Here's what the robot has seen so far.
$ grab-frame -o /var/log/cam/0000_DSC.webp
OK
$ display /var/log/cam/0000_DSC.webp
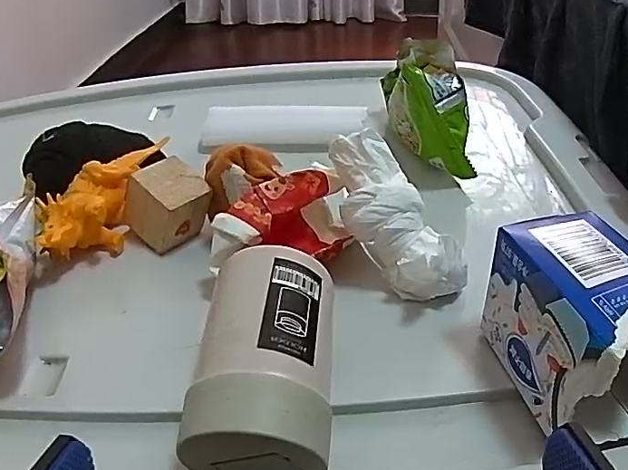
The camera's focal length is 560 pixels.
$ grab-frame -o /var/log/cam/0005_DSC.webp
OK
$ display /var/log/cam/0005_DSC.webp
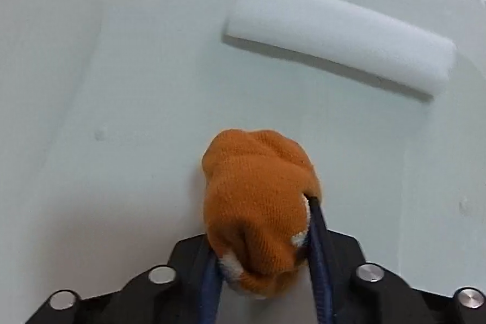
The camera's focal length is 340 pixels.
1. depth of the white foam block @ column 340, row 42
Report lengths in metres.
Maybe 0.160 meters.
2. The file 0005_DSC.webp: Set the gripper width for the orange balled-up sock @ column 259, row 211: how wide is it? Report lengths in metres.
Maybe 0.031 meters.
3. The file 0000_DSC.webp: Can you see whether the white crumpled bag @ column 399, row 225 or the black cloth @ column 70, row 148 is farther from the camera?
Probably the black cloth.
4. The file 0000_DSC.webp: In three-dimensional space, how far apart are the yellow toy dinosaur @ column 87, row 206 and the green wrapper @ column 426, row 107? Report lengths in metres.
Around 0.203 meters, point to point.
